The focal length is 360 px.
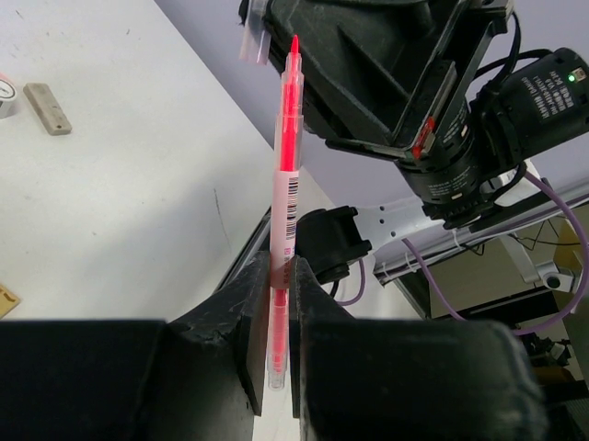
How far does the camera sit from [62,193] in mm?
342

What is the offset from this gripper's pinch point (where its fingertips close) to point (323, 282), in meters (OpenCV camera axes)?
(0.042, 0.056, 0.296)

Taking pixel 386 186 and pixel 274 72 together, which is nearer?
pixel 274 72

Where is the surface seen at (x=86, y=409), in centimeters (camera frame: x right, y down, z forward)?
(-1.7, 1.5, 2.9)

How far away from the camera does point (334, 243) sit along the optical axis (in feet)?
1.399

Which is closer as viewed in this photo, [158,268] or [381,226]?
[158,268]

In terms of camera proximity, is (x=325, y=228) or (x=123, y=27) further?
(x=123, y=27)

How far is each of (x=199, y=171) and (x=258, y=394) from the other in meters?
0.451

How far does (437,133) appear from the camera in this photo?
0.173 m

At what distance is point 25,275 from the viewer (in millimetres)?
289

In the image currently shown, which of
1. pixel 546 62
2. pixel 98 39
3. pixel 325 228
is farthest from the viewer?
pixel 98 39

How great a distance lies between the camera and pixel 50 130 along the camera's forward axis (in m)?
0.355

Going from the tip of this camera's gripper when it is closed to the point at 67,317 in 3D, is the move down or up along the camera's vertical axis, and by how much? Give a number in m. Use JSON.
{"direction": "down", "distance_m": 0.062}

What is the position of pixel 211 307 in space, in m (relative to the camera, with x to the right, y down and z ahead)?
(-0.021, 0.021, 0.089)

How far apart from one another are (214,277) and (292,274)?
1.122 ft

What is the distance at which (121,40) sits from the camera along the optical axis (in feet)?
1.641

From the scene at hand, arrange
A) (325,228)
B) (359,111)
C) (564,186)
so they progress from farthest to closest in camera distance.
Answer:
1. (564,186)
2. (325,228)
3. (359,111)

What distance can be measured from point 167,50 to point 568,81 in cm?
54.7

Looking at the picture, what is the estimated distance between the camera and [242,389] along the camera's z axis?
0.219 ft

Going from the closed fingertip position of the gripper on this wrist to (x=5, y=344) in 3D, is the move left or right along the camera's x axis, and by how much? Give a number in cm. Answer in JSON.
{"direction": "left", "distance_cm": 2.0}

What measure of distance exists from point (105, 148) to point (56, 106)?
6.0cm

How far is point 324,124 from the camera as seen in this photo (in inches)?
6.94

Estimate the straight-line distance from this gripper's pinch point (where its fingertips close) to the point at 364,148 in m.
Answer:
0.079

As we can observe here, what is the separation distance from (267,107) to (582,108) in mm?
549

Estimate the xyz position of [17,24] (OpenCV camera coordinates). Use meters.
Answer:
(-0.298, -0.215, 0.385)

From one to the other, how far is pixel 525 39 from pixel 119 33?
589mm

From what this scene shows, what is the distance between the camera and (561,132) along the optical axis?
0.218 meters
